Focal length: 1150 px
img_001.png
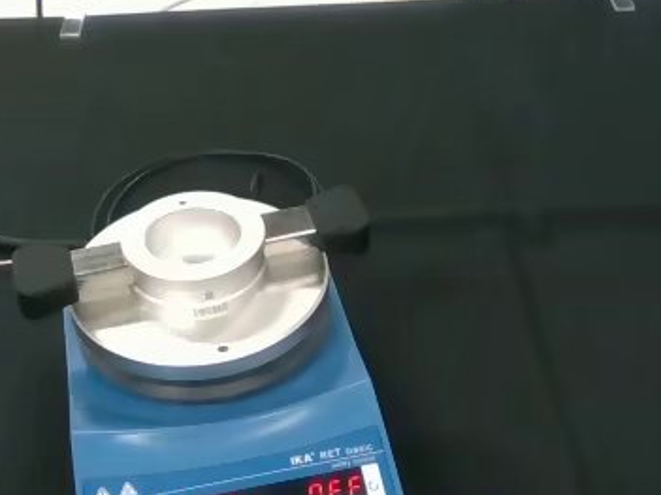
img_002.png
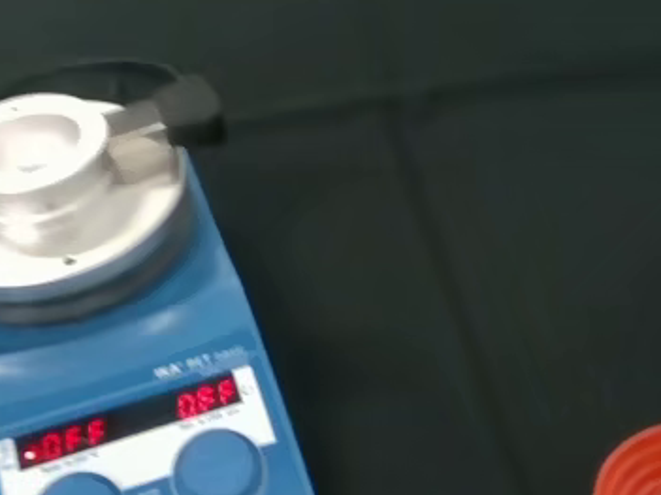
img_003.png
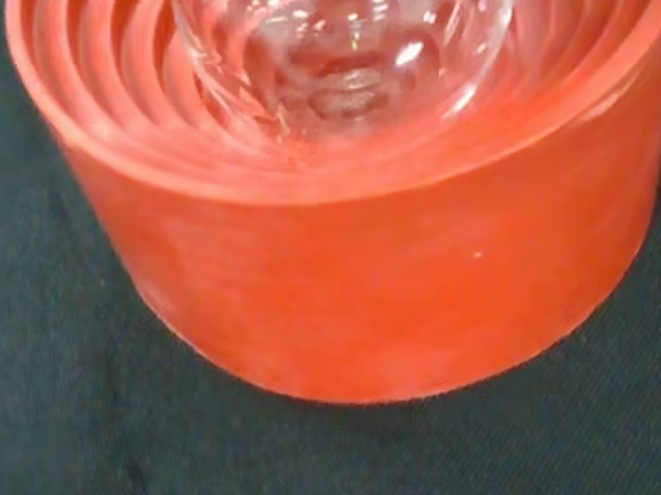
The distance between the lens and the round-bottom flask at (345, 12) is 15.4 cm.
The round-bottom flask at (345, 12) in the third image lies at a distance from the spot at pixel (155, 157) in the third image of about 3.2 cm.
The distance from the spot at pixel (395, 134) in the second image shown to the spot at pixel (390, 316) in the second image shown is 16.1 cm.
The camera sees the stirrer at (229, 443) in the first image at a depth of 57.5 cm.
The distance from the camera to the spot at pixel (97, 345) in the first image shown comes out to 59.4 cm.
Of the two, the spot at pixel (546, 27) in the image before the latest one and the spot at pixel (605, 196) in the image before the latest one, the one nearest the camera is the spot at pixel (605, 196) in the image before the latest one.
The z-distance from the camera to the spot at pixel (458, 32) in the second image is 80.9 cm.
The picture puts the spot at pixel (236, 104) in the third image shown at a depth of 16.2 cm.
